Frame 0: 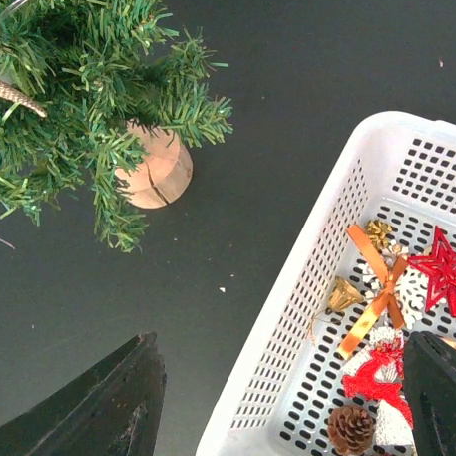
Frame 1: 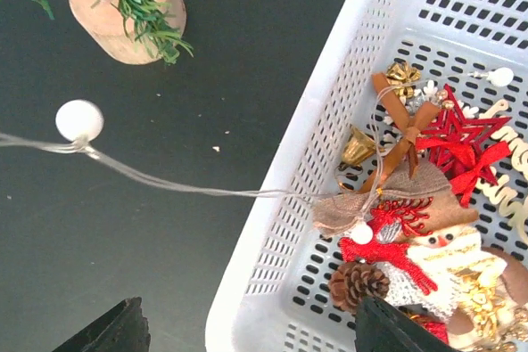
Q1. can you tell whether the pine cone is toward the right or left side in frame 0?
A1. right

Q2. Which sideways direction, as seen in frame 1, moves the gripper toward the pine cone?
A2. right

